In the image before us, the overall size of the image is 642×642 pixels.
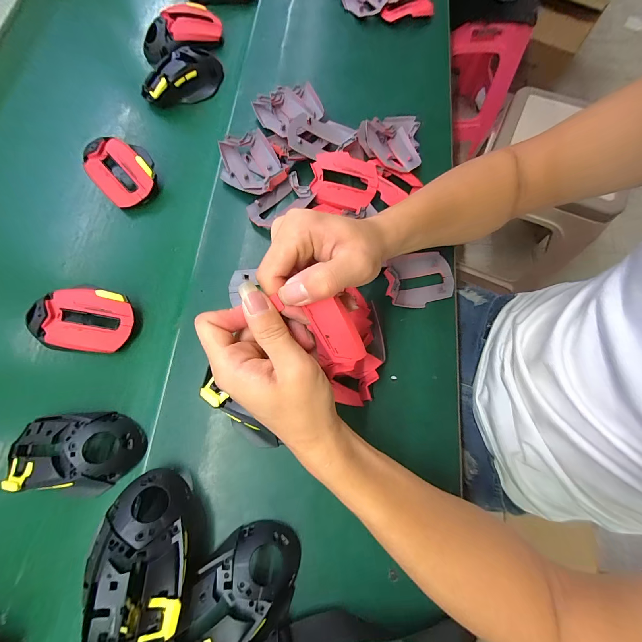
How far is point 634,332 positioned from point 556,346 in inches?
2.92

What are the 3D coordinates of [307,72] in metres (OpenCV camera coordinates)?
(-0.019, -0.347, 0.419)

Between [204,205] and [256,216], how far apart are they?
0.267 ft

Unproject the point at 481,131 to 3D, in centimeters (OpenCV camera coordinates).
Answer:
(56.4, -66.4, 105.2)

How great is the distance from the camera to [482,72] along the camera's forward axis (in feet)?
3.640

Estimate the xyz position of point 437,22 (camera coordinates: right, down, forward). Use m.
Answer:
(0.177, -0.455, 0.457)

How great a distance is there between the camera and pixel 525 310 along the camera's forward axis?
15.55 inches

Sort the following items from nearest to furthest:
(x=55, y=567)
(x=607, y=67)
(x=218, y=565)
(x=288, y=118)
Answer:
(x=218, y=565) → (x=55, y=567) → (x=288, y=118) → (x=607, y=67)

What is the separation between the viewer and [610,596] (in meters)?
0.186

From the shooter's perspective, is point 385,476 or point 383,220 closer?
point 385,476

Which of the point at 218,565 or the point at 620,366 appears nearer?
the point at 218,565

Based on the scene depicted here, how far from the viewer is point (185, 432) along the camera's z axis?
0.291 metres

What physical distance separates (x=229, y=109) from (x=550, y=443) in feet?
1.886

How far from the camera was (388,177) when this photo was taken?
14.32 inches

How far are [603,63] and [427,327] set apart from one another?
1.843 metres

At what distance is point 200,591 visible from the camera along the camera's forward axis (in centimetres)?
23.3

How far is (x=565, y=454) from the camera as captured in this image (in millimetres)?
308

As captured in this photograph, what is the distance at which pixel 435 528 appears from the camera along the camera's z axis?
0.207 meters

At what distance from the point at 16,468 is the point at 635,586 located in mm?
476

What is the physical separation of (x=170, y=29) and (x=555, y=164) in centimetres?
52.8

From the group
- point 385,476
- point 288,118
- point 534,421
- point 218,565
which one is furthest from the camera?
point 288,118

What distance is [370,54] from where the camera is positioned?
440 mm

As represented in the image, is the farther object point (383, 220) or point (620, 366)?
point (620, 366)
